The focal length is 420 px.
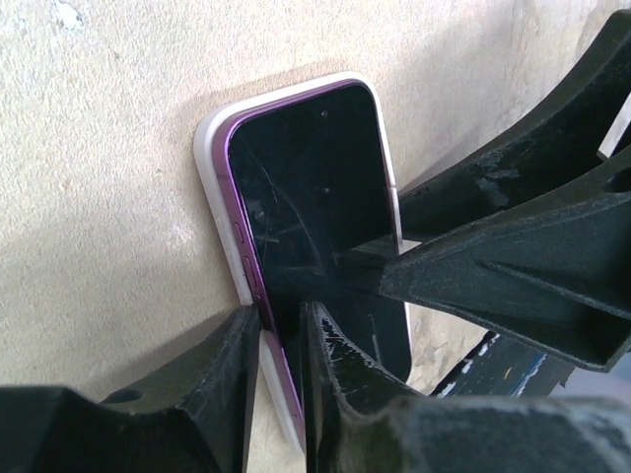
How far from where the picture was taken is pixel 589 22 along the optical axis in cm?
29.9

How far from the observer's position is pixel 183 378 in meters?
0.08

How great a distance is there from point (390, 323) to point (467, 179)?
0.234 feet

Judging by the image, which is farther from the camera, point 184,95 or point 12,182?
point 184,95

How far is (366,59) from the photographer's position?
0.568 feet

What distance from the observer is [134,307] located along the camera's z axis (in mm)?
131

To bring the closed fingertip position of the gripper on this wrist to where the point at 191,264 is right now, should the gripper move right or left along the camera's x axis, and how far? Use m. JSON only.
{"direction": "left", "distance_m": 0.029}

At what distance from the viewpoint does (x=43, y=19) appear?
0.10 meters

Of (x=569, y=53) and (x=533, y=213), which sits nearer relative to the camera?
(x=533, y=213)

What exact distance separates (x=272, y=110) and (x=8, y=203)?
7.6 centimetres

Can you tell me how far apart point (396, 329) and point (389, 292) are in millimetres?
51

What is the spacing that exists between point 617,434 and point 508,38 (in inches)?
10.03

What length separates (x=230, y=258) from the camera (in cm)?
14.4

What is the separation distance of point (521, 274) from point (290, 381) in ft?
0.29

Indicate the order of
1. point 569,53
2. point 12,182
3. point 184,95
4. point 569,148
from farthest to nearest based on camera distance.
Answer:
point 569,53, point 569,148, point 184,95, point 12,182

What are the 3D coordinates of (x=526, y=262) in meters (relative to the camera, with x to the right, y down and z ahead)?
(0.069, 0.009, 0.139)

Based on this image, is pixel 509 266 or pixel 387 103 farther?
pixel 387 103

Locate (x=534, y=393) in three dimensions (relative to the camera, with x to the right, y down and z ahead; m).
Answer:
(0.178, 0.128, 0.345)

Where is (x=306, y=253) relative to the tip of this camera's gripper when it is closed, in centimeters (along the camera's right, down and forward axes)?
(0.9, -2.0, 0.1)

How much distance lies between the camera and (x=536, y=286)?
0.471 feet

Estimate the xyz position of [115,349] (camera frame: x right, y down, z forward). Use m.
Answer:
(-0.062, 0.035, 0.129)

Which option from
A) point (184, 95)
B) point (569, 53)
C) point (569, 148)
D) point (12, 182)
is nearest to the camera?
point (12, 182)

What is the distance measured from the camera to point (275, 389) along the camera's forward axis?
0.546ft

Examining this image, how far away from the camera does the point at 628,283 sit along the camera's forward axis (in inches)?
5.27

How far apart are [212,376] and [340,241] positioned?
8.7 centimetres

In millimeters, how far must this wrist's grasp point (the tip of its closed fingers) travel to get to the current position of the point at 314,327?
36

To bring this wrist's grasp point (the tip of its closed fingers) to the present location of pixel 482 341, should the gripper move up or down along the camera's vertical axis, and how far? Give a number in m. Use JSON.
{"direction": "down", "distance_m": 0.045}
